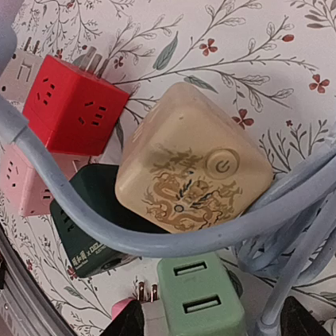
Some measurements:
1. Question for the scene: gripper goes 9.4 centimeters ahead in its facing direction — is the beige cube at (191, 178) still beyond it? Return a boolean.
false
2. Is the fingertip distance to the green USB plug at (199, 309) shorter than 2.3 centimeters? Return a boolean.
true
